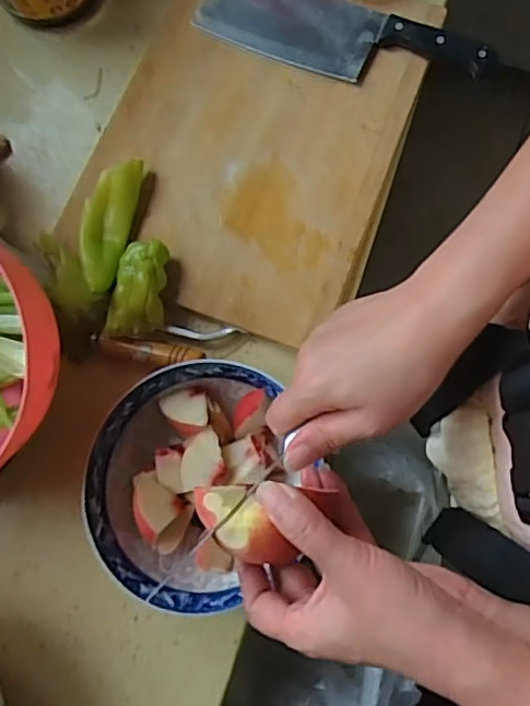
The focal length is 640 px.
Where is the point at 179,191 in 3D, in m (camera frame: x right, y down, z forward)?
(-0.072, -0.138, 0.540)

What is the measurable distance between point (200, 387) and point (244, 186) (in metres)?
0.171

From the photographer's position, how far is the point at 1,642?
52.9 centimetres

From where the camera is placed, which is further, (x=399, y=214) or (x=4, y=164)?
(x=399, y=214)

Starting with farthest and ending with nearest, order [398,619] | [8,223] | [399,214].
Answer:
[399,214], [8,223], [398,619]

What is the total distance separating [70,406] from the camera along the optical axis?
0.549 meters

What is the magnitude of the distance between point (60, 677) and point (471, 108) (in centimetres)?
93.1

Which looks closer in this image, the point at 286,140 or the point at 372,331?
the point at 372,331

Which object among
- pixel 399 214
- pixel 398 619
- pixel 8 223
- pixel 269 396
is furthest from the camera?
pixel 399 214

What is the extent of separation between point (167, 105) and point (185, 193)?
8.7 cm

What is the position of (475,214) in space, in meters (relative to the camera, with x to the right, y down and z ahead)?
(0.117, -0.076, 0.337)

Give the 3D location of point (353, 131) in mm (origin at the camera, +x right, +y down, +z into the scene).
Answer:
(78, -197, 540)

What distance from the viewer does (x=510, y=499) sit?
34.0 centimetres

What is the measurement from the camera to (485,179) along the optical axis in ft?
3.457

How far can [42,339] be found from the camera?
18.00 inches

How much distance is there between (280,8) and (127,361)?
1.119 ft

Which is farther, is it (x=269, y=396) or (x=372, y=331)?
(x=269, y=396)

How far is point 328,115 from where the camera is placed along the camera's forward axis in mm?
545

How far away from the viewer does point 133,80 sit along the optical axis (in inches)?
21.87

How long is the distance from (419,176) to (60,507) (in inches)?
30.53

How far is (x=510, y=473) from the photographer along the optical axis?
0.340 meters

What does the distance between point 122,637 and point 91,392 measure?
0.183m

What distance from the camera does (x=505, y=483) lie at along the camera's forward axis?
346 mm
